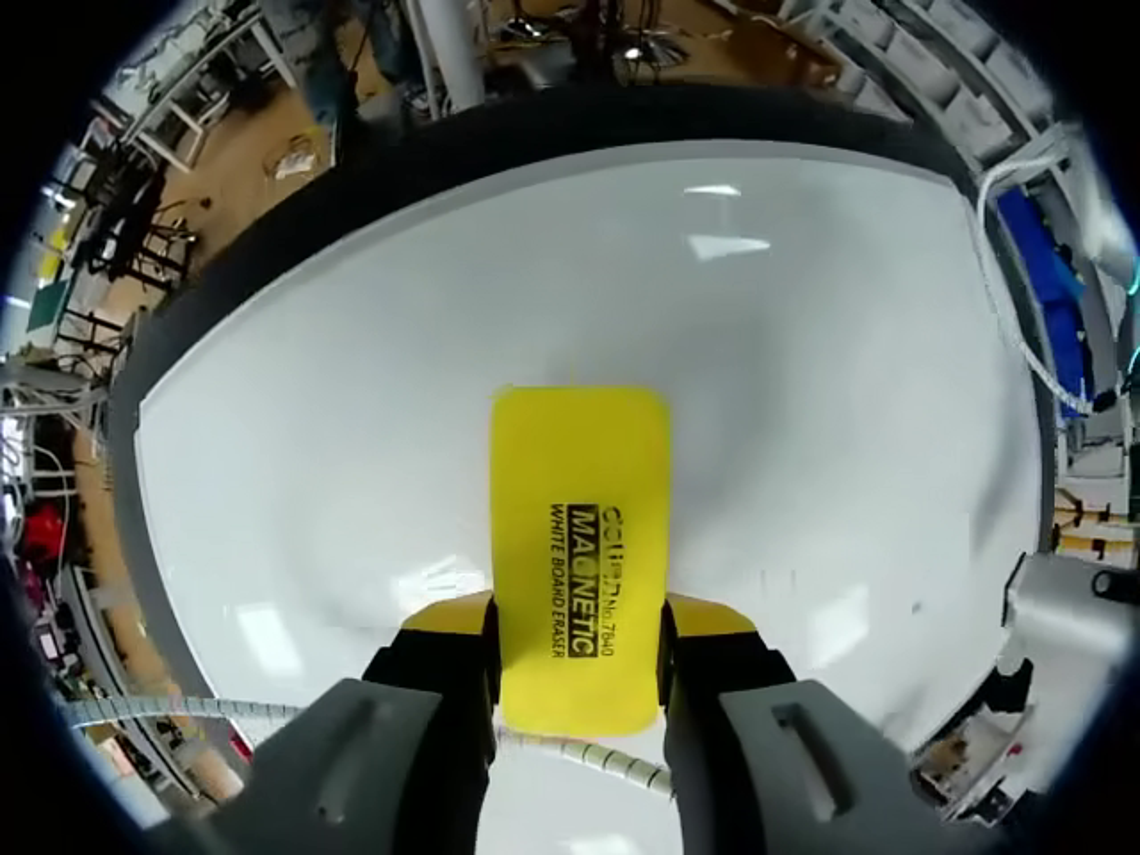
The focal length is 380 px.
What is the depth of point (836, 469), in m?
0.161
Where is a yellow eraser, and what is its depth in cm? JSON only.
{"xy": [579, 455], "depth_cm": 9.2}
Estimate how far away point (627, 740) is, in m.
0.155
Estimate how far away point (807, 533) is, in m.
0.160
